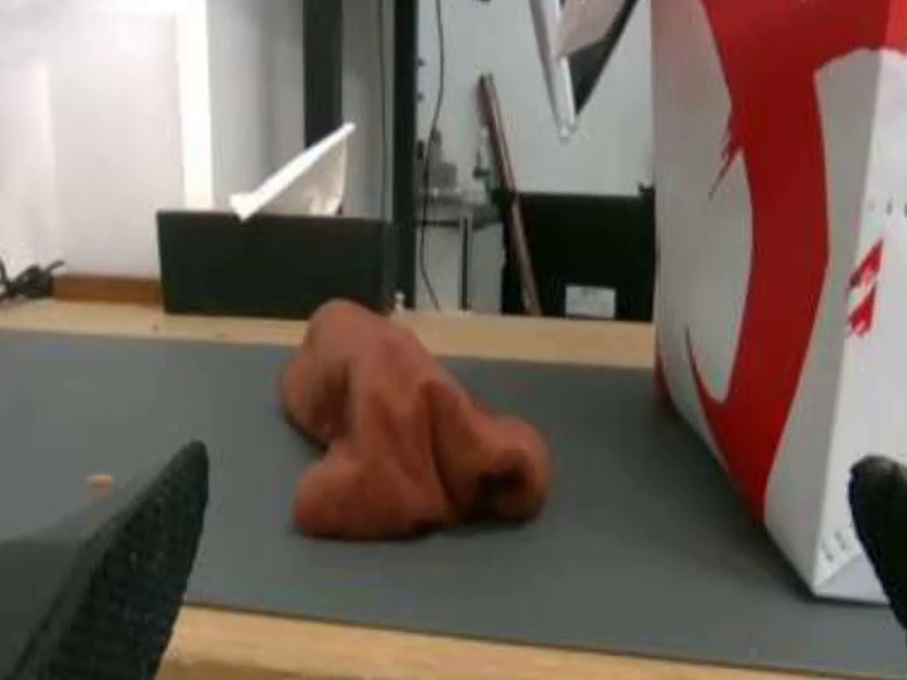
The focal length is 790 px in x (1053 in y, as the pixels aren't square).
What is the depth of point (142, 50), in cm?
87.9
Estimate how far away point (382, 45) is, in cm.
128.6
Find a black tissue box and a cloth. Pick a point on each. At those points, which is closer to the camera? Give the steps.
Black tissue box: at (266, 265), depth: about 79.7 cm
Cloth: at (418, 458), depth: about 31.5 cm
Compare the depths: 31.5 < 79.7
Closer to the camera: cloth
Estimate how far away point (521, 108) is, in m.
2.813
